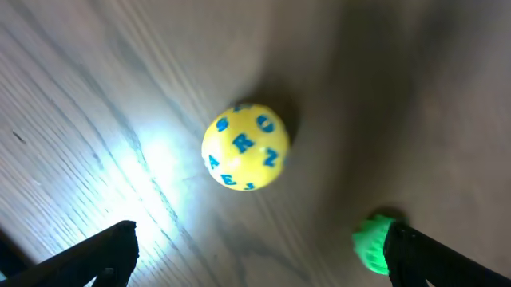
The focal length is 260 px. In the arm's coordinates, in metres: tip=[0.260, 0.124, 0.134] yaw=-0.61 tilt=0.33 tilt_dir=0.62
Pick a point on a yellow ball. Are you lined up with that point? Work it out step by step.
Yellow ball: pixel (245, 143)
Spot straight below the gripper: (242, 175)
Gap right in the picture ≈ 0.002 m
Gap up in the picture ≈ 0.023 m
Picture right, in the arm's axes = (cos(yaw), sin(yaw)) = (cos(-0.61), sin(-0.61)) = (0.820, -0.573)
Picture up, in the arm's axes = (-sin(yaw), cos(yaw)) = (0.573, 0.820)
Move = gap right · picture right + gap up · picture up = 0.002 · (0.820, -0.573) + 0.023 · (0.573, 0.820) = (0.015, 0.018) m
New position = tip + move = (0.260, 0.124) + (0.015, 0.018) = (0.275, 0.142) m
Length of the move = √(0.015² + 0.018²) = 0.023 m
Lined up (within 0.02 m)? 0.023 ≥ 0.02, so no
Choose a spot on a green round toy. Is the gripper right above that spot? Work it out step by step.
Green round toy: pixel (370, 237)
Spot straight below the gripper: (242, 175)
Gap right in the picture ≈ 0.119 m
Gap up in the picture ≈ -0.073 m
Picture right, in the arm's axes = (cos(yaw), sin(yaw)) = (cos(-0.61), sin(-0.61)) = (0.820, -0.573)
Picture up, in the arm's axes = (-sin(yaw), cos(yaw)) = (0.573, 0.820)
Move = gap right · picture right + gap up · picture up = 0.119 · (0.820, -0.573) + (-0.073) · (0.573, 0.820) = (0.056, -0.128) m
New position = tip + move = (0.260, 0.124) + (0.056, -0.128) = (0.316, -0.004) m
Length of the move = √(0.056² + (-0.128)²) = 0.140 m
Lined up (within 0.02 m)? 0.140 ≥ 0.02, so no
